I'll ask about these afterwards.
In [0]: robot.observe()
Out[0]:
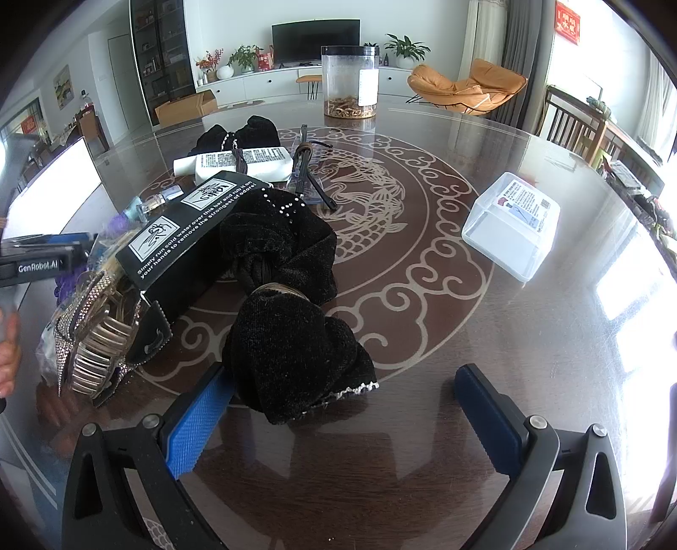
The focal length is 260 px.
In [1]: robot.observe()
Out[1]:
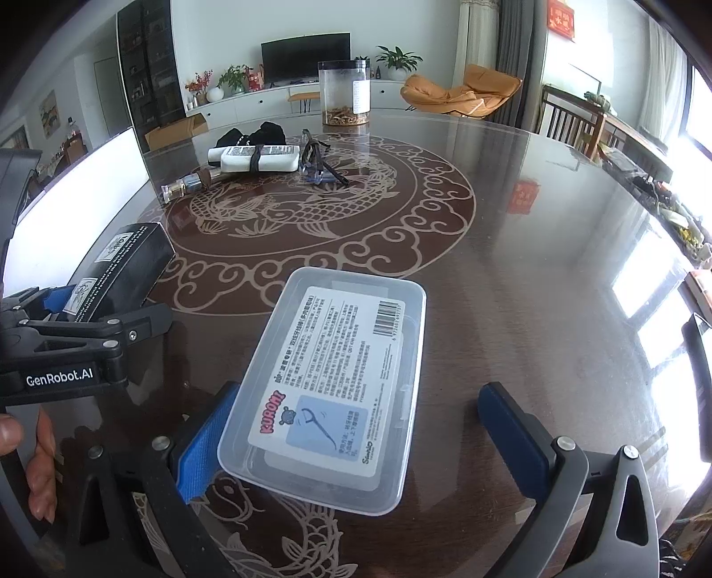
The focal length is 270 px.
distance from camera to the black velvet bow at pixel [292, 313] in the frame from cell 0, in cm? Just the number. 9.2
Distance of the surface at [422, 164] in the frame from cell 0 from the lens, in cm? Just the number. 23.9
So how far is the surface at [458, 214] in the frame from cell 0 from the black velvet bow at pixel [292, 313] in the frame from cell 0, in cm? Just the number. 16.3
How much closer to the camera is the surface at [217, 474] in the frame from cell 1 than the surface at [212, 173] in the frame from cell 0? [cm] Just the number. 8.5
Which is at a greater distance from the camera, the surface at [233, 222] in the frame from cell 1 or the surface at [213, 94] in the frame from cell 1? surface at [213, 94] in the frame from cell 1
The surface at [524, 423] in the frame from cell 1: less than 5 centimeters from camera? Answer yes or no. no
